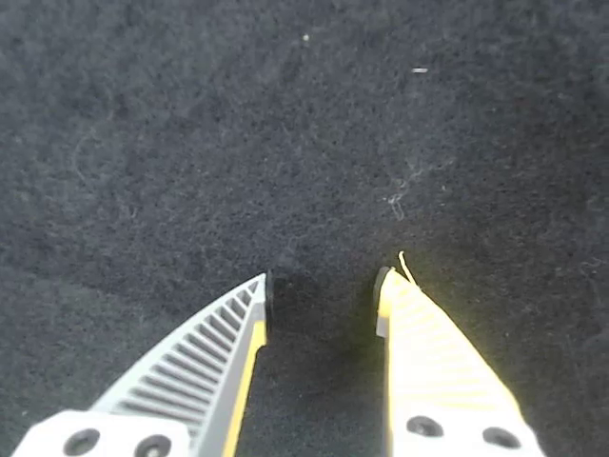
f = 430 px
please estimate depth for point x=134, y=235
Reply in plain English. It's roughly 133 mm from the lens.
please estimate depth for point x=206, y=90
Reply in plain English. It's roughly 119 mm from the lens.
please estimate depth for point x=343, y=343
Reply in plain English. It's roughly 144 mm from the lens.
